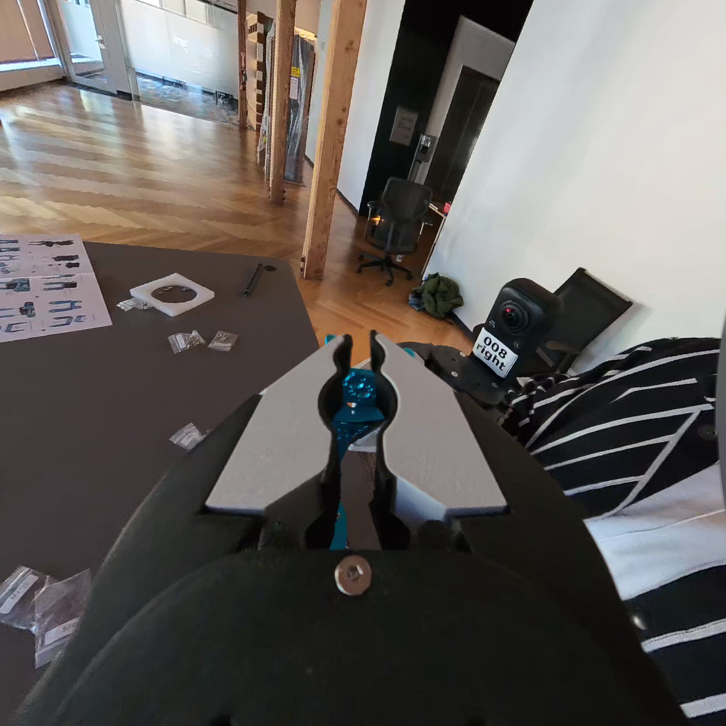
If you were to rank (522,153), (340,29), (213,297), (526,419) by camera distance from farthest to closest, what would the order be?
(522,153), (340,29), (213,297), (526,419)

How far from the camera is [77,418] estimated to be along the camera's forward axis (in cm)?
43.3

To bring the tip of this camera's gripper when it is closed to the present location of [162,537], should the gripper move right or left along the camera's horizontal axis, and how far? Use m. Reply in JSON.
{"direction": "left", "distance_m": 0.038}

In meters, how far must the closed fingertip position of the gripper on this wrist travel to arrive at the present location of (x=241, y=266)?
0.82

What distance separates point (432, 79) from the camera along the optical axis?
425.6 centimetres

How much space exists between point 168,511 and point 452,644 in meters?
0.06

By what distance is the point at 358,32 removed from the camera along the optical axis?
199.7 cm

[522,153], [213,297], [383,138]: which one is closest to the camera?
[213,297]

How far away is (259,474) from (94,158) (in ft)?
19.75

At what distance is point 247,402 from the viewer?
9.3 cm

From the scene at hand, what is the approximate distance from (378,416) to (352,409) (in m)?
0.01

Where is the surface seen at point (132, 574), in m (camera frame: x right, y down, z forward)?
(-0.041, 0.038, 0.054)

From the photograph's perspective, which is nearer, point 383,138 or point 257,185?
point 383,138

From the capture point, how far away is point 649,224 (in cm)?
171.9

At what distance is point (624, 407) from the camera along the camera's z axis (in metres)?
0.31

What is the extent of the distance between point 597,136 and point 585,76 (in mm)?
414

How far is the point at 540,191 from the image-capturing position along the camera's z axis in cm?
226.7

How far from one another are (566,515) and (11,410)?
25.02 inches

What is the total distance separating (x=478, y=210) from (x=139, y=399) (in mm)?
3091

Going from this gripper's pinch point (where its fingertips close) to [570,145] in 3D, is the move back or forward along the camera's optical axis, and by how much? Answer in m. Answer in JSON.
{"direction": "forward", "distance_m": 1.905}

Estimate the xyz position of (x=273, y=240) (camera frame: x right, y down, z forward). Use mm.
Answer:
(-1051, -1442, 3579)

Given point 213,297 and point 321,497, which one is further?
point 213,297

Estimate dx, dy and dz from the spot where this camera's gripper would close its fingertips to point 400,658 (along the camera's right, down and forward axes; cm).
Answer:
(0.6, 5.5, -11.1)

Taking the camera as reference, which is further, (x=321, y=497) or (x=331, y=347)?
(x=331, y=347)

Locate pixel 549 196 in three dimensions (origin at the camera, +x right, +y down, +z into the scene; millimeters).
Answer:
(1351, -1206, 2200)

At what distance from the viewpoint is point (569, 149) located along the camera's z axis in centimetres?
206.0

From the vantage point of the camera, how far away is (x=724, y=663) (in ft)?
0.63
